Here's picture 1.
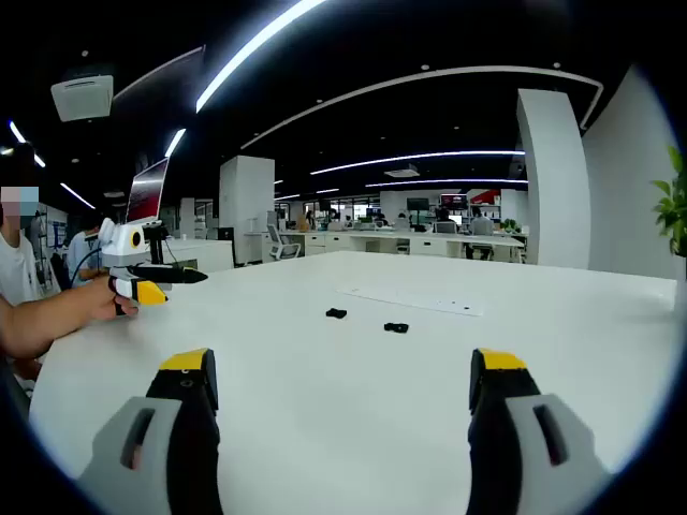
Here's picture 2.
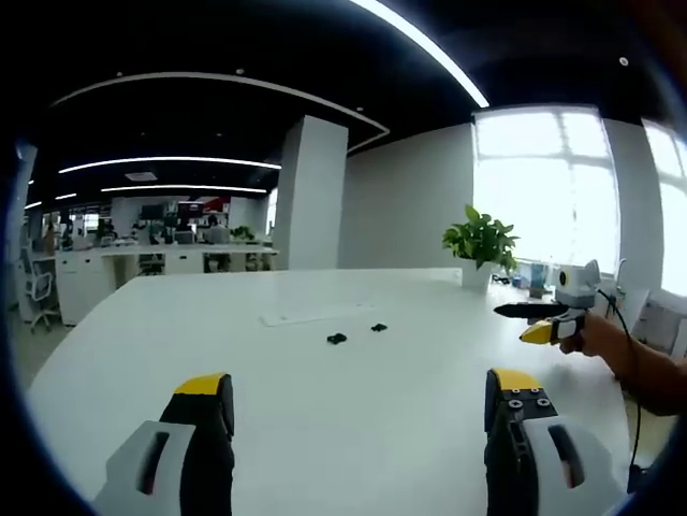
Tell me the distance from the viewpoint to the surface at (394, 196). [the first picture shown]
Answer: ~4.85 m.
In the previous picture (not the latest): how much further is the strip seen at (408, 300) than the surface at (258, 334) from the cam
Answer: ~0.13 m.
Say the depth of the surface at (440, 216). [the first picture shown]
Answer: ~4.15 m.
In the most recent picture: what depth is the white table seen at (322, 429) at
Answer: ~0.17 m.
